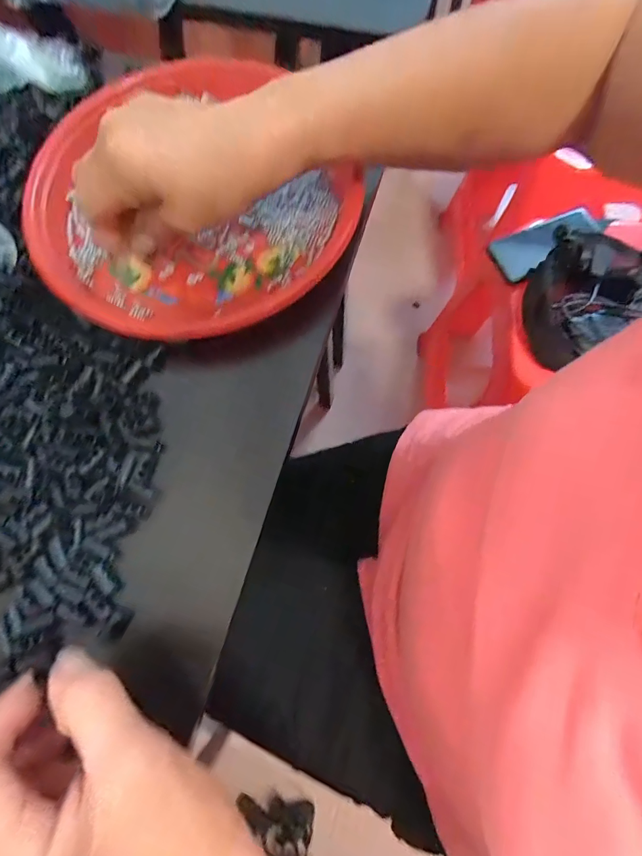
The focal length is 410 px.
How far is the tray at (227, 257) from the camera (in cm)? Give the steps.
Opposite edges: (23, 199), (363, 199)
Physical size ~ 25.4 cm
Size in pixels = 363 - 23 = 340 px
Depth = focal length * physical size / size in pixels = 410 * 25.4 / 340 = 30.6 cm
